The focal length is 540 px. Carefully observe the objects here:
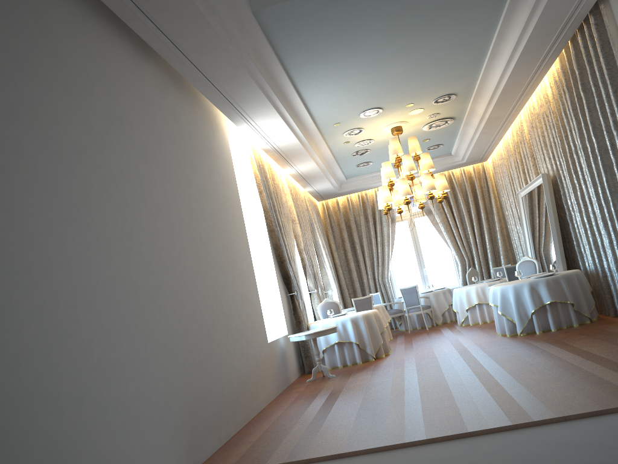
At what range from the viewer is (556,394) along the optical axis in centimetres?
467

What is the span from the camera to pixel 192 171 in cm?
641

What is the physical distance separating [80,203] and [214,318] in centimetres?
250

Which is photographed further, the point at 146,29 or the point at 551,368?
the point at 551,368

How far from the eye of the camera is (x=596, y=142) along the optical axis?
7605 millimetres

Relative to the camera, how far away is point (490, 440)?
3964mm

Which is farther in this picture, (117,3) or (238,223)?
(238,223)

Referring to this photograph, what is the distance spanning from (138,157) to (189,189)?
117 cm

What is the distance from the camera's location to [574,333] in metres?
7.70

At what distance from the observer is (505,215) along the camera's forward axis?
14721 mm

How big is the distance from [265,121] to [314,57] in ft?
5.05

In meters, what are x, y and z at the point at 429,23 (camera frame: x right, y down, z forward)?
(1.52, -2.62, 6.75)

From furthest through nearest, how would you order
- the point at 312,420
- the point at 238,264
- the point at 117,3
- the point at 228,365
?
the point at 238,264 → the point at 228,365 → the point at 312,420 → the point at 117,3

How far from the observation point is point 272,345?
8.14m

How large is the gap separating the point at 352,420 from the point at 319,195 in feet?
33.1

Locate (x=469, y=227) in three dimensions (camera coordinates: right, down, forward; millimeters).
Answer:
(4517, -127, 15030)

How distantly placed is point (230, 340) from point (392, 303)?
7988mm

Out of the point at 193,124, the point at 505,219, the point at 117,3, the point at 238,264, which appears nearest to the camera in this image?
the point at 117,3

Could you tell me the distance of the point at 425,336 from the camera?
11411mm

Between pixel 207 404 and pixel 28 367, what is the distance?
2534 mm

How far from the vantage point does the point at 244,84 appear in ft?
22.2

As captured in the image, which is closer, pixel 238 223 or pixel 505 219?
pixel 238 223

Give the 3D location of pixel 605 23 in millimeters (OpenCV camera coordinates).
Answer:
(3722, -2622, 6730)
